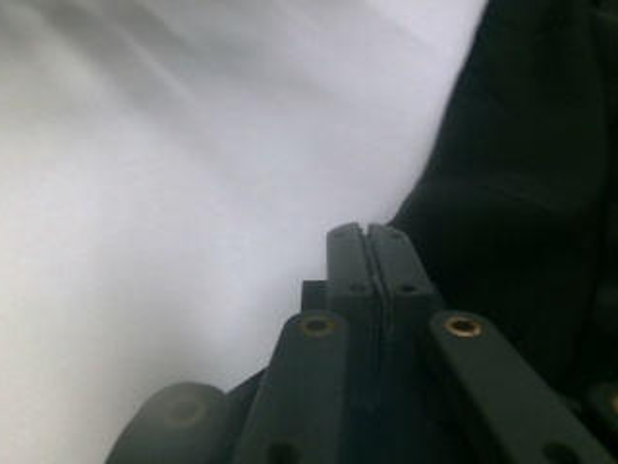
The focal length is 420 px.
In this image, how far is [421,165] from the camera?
0.528 ft

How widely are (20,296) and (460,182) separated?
0.518ft

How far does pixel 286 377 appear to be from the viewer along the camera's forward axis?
6.0 cm

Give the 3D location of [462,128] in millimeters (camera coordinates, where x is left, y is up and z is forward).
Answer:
(-63, 42, 169)

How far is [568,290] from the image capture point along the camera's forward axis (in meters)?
0.12

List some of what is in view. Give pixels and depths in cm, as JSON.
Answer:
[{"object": "shorts", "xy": [595, 194], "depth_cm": 14.2}]

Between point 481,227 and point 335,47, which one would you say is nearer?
point 481,227

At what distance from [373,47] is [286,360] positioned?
0.561 feet

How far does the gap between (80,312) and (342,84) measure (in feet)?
0.44

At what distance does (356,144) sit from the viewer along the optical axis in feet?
0.55

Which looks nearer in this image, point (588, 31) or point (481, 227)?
point (481, 227)

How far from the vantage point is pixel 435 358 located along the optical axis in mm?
67

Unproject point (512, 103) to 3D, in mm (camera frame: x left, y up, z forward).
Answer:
(-86, 54, 173)

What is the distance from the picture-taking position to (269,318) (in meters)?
0.14

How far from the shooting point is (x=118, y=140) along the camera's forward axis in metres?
0.17

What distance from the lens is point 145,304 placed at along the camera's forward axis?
0.14 metres

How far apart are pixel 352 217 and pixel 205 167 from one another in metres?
0.06

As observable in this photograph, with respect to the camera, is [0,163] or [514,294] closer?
[514,294]
